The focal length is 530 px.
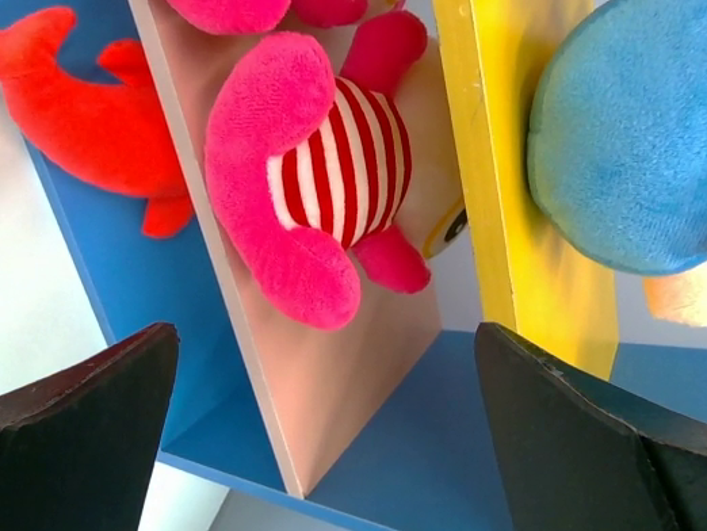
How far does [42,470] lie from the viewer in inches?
3.09

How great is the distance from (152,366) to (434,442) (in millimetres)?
234

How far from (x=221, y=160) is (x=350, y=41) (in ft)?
0.287

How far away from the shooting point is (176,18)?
0.222 meters

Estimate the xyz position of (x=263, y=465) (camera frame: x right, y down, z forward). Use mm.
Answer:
(-57, 126, 332)

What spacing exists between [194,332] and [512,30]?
0.303 m

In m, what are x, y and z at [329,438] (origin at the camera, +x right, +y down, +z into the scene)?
(-0.014, 0.104, 0.320)

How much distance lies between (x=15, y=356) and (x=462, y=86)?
287 mm

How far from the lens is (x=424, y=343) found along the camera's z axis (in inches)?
16.76

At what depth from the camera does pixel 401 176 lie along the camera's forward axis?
249 millimetres

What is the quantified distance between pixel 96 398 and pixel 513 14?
0.177 metres

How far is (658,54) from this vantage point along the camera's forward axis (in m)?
0.150

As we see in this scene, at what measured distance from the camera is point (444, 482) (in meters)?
0.289

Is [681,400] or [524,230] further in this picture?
[681,400]

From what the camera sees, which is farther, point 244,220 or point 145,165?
point 145,165

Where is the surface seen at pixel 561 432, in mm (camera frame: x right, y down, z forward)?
(37, 30, 96)

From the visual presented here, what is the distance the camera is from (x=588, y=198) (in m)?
0.169

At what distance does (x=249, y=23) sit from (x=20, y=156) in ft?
0.633

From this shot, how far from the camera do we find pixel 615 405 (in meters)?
0.090

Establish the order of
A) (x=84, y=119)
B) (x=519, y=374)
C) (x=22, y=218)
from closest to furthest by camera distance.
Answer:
(x=519, y=374) < (x=84, y=119) < (x=22, y=218)

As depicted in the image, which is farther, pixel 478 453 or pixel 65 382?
pixel 478 453

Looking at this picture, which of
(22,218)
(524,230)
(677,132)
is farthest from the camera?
(22,218)

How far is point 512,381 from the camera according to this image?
4.76 inches
